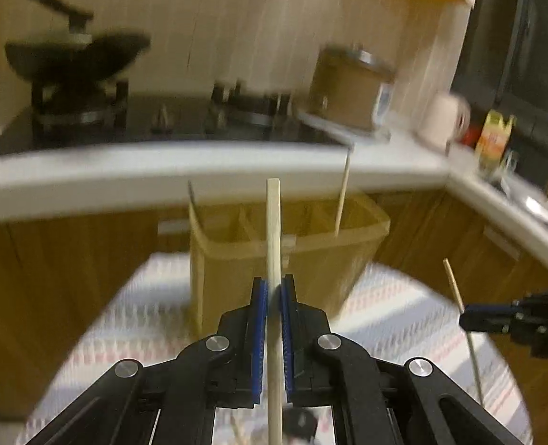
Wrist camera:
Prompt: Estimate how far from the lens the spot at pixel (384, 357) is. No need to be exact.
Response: 316 millimeters

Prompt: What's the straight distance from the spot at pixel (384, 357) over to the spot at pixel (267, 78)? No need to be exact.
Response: 955 millimeters

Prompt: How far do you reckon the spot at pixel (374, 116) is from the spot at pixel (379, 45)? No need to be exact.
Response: 586 millimeters

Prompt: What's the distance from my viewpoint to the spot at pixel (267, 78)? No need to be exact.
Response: 964 millimeters

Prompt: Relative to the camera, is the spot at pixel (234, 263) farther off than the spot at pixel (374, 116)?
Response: No

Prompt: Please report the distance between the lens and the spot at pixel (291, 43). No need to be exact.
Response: 918 millimeters

